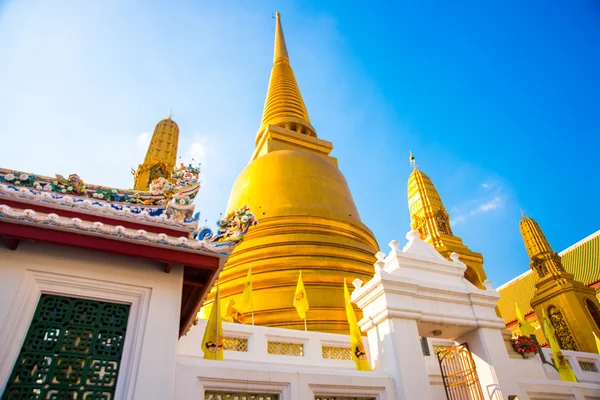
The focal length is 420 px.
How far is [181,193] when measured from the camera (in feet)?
17.6

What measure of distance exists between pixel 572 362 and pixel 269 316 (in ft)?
19.6

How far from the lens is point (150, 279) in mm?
4531

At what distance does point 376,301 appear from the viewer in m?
5.41

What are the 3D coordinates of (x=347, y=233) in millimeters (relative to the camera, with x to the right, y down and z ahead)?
(1397, 985, 12414)

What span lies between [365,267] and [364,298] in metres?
5.76

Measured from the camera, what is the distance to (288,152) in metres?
14.9

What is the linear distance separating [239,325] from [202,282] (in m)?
1.60

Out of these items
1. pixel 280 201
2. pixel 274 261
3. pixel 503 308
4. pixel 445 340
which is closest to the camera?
pixel 445 340

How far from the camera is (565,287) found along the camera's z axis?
54.1 ft

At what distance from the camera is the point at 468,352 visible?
569cm

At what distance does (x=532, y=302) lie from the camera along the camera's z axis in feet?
58.5

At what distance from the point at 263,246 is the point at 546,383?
7.00 m

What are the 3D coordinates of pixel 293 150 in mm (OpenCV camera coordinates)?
(-241, -1836, 15656)

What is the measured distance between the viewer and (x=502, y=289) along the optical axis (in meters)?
30.9

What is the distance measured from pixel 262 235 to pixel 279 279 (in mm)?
1915

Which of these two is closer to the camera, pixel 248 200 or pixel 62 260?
pixel 62 260

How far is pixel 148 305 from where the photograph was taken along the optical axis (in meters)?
4.34

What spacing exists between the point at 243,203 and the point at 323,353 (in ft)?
25.2

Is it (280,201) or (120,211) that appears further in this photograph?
(280,201)

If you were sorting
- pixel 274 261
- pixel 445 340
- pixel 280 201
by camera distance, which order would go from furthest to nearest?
pixel 280 201
pixel 274 261
pixel 445 340

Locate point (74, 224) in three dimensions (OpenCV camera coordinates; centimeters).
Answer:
(-219, 24, 411)

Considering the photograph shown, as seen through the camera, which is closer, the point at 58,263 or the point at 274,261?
the point at 58,263
